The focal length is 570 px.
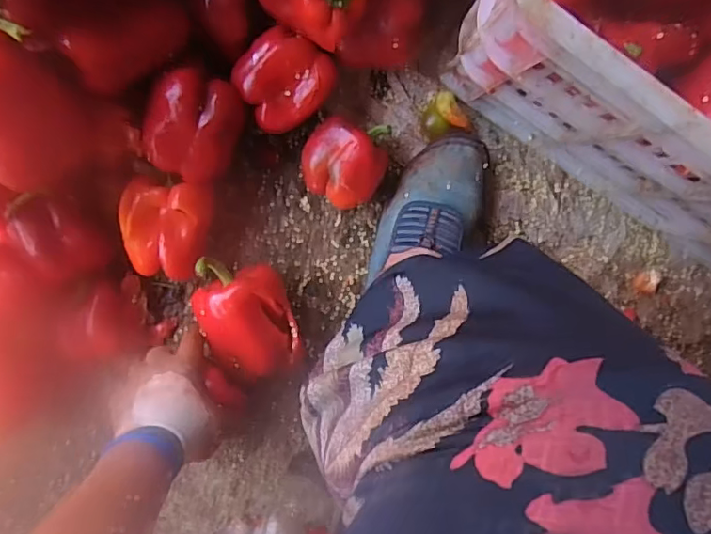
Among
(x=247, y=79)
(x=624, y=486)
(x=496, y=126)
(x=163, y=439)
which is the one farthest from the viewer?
(x=496, y=126)

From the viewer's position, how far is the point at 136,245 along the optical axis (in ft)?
1.795

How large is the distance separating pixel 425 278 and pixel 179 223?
0.353 m

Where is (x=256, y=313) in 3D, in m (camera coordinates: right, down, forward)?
(-0.097, 0.046, 0.556)

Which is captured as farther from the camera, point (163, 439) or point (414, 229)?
point (414, 229)

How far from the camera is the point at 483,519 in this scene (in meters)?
0.169

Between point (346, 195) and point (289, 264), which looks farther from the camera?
point (289, 264)

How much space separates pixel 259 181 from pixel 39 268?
0.228 meters

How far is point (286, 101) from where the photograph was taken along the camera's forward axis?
1.702 feet

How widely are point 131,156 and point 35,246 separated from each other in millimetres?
123

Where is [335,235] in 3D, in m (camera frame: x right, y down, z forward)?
(-0.022, -0.034, 0.616)

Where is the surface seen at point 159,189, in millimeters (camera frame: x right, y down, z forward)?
(-187, -74, 540)

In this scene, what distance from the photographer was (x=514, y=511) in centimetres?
16.3

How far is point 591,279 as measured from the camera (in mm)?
622

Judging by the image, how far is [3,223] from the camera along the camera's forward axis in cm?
51.9

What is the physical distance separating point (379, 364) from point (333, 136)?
0.345 meters

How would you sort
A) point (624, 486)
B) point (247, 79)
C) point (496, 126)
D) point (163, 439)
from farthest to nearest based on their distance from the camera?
point (496, 126)
point (247, 79)
point (163, 439)
point (624, 486)

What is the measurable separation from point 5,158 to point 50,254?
0.371 ft

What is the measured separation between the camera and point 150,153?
518mm

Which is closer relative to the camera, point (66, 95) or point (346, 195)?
point (66, 95)

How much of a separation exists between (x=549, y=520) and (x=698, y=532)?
0.037 meters

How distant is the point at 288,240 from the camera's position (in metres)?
0.616

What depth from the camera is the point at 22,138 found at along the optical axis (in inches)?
17.87
